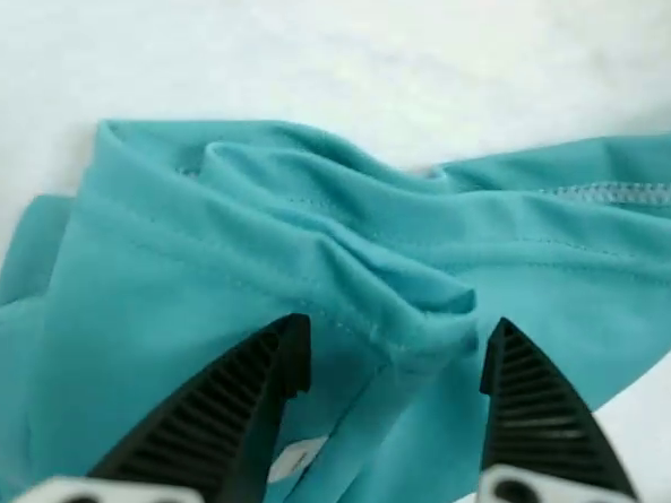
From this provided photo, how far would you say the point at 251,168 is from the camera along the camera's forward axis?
14.0 cm

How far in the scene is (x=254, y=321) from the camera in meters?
0.145

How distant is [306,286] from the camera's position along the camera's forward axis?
0.470 ft

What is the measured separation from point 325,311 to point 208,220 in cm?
4.1

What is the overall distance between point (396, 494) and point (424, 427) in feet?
0.076

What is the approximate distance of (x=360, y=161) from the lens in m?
0.144

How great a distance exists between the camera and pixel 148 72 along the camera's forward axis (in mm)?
138

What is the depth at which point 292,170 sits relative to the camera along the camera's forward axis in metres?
0.141

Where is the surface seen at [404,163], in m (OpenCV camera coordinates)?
(0.020, -0.026, 0.151)

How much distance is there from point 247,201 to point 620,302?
4.40 inches

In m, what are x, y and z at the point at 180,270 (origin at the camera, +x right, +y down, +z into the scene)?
(-0.043, 0.005, 0.142)

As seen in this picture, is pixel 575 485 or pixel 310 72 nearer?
pixel 575 485

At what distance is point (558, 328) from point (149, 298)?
4.63 inches

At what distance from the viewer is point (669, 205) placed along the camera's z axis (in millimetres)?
147

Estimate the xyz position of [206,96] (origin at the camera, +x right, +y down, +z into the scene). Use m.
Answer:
(-0.035, -0.043, 0.141)

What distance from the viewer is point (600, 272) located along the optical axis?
15.2cm

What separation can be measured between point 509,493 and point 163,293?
0.101m

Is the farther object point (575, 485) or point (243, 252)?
point (243, 252)

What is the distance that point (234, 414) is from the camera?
9.6cm
